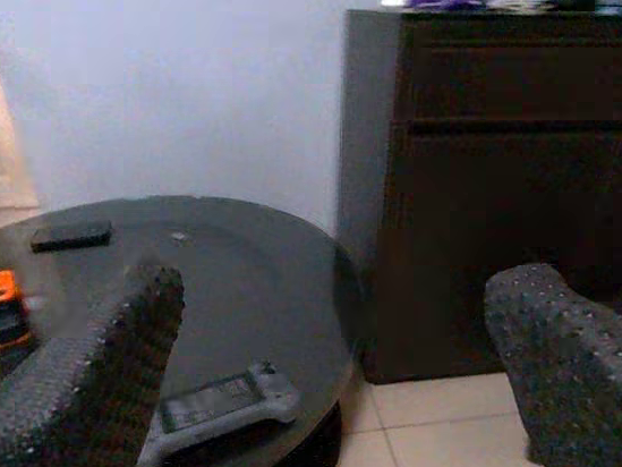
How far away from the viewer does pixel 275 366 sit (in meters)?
0.624

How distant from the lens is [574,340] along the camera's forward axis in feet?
0.236

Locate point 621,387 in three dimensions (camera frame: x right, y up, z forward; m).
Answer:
(0.043, -0.021, 0.063)

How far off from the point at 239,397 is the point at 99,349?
0.499m

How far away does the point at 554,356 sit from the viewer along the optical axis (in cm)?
7.7

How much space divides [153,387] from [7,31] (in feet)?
3.986

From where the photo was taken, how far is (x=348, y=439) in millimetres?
987

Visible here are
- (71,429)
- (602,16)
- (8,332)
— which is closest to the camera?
(71,429)

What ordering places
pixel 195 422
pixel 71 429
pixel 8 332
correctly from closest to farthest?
pixel 71 429, pixel 195 422, pixel 8 332

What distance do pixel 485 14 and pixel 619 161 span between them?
40.2cm

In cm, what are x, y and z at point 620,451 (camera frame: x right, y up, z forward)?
(4.3, -3.0, 6.4)

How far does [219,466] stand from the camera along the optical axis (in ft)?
1.584

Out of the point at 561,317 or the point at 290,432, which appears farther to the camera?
the point at 290,432

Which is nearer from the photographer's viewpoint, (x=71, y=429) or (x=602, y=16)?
(x=71, y=429)

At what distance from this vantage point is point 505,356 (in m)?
0.095

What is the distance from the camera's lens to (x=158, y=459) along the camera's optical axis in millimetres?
459

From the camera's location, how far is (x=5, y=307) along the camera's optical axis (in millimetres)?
621

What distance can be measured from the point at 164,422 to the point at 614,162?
0.925 metres

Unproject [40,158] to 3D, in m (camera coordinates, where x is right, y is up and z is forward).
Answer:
(-0.682, 0.190, 1.139)

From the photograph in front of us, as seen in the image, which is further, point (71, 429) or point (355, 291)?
point (355, 291)

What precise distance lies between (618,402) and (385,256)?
2.906ft

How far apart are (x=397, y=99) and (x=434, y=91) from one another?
0.066 metres

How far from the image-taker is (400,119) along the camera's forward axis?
0.820 m
